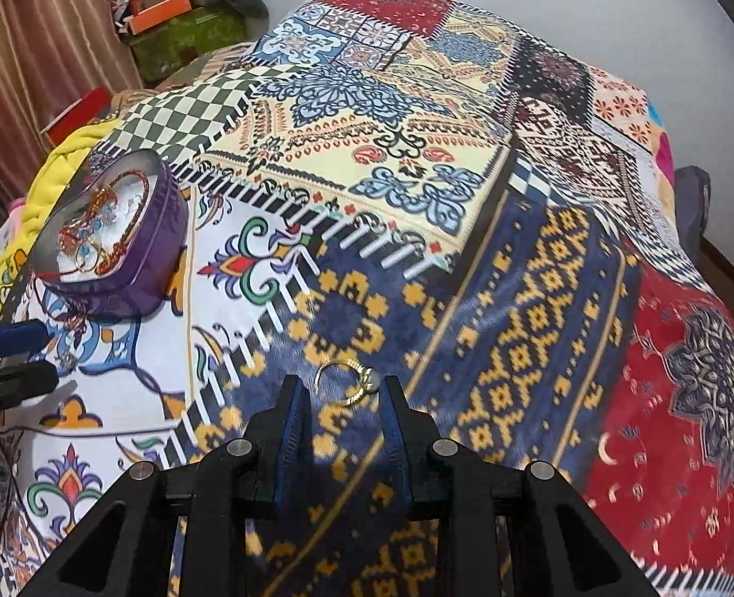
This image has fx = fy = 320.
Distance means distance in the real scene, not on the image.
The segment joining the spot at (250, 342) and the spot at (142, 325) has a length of 59 mm.
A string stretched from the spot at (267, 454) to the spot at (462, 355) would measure 84 mm.
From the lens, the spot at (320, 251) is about 143 mm away.
